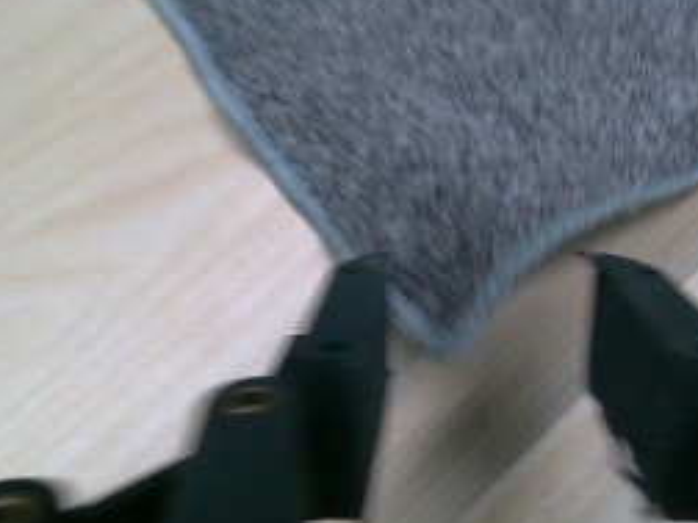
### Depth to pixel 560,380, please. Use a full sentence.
Pixel 560,380 has a depth from the camera of 12.5 centimetres.

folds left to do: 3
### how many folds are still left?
There are 3 folds left.

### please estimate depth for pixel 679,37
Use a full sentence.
The depth of pixel 679,37 is 15.8 centimetres.

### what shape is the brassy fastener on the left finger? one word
Round

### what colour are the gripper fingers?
black

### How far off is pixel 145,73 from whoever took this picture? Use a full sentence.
By my estimate, pixel 145,73 is 18.5 centimetres from the camera.

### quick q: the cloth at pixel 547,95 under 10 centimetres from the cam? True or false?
false

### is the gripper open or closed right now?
The gripper is open.

